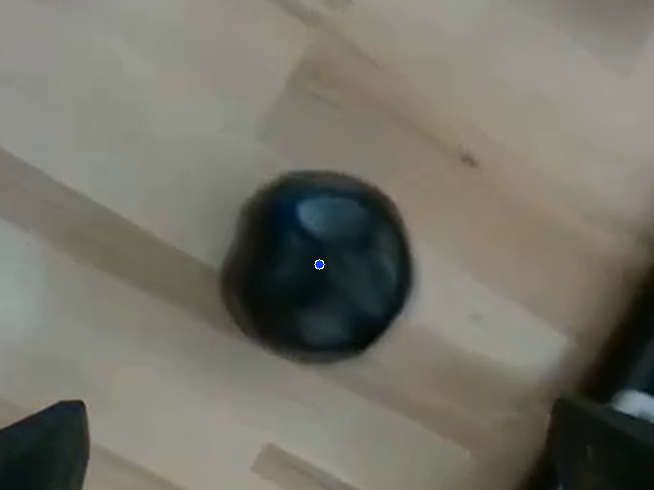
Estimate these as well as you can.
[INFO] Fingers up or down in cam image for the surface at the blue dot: up
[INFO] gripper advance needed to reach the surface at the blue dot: 7.3 cm
